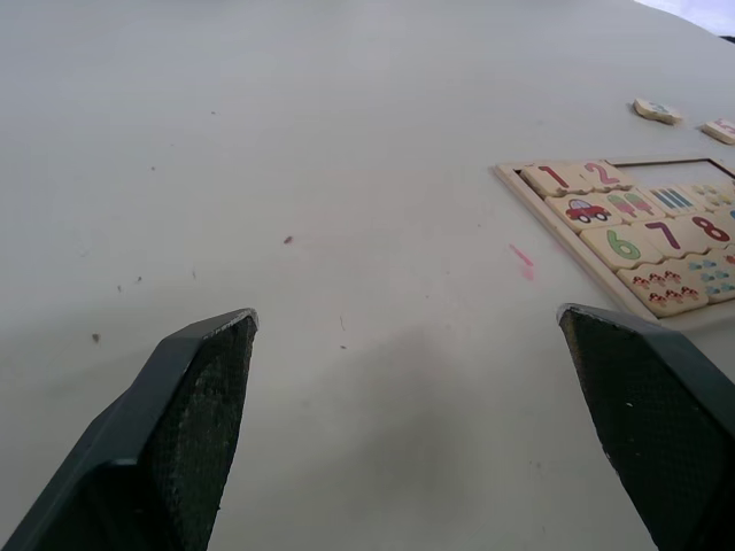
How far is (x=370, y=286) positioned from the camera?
0.575 ft

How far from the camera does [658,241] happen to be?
0.233 m

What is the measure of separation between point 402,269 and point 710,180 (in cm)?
25.6

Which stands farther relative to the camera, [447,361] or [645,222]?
[645,222]

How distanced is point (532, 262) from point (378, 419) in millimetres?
112

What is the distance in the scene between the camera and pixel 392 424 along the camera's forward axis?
0.136m

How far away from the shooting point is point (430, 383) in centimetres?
14.9

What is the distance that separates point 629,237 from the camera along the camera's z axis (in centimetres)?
23.0

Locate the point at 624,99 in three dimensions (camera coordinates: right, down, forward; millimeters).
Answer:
(223, -153, 391)

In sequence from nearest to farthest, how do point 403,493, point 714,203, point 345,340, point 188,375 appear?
point 188,375 < point 403,493 < point 345,340 < point 714,203

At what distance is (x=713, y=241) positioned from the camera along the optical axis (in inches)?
9.59

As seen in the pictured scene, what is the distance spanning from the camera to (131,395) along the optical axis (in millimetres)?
62

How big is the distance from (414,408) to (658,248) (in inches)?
6.63

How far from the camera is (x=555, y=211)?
0.777ft

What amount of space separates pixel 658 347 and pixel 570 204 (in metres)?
0.188

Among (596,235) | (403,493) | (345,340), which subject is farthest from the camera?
(596,235)

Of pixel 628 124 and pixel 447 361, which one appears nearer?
pixel 447 361

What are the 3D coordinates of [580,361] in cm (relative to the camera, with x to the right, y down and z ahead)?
(4.4, 1.8, 9.4)

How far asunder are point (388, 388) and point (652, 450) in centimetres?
8.4

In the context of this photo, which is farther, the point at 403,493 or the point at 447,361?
the point at 447,361

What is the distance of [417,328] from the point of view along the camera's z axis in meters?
0.165

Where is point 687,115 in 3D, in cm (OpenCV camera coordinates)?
(28.1, -14.1, 39.4)

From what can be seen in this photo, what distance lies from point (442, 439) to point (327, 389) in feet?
0.124
